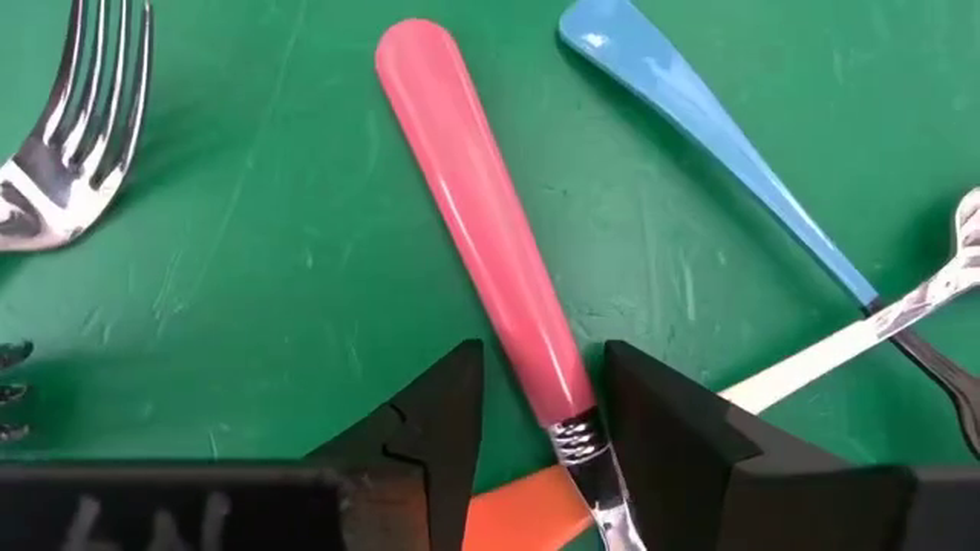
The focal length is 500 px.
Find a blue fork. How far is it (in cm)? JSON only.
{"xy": [607, 31], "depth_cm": 11.1}
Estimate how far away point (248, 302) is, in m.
0.11
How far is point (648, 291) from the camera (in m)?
0.11
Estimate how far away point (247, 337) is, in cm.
10.7
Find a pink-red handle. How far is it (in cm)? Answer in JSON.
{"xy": [426, 83], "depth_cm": 10.2}
